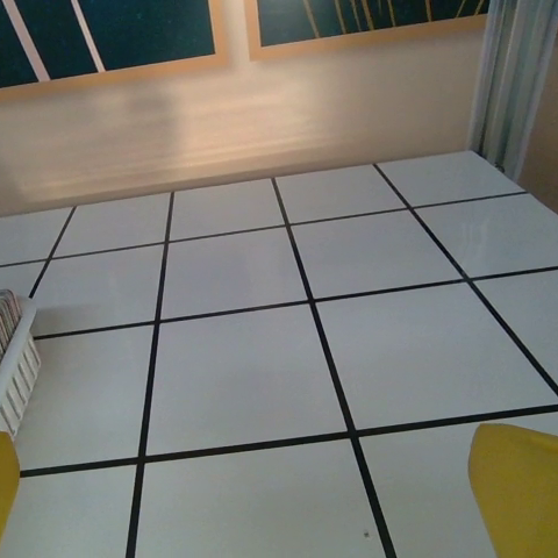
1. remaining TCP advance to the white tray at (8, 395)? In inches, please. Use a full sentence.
To be level with the white tray at (8, 395), the gripper must still advance 4.2 inches.
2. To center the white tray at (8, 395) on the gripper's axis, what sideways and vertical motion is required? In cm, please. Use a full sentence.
Aligning the claw with the white tray at (8, 395) in the gripper frame takes 11.0 centimeters to the left and 7.6 centimeters down.
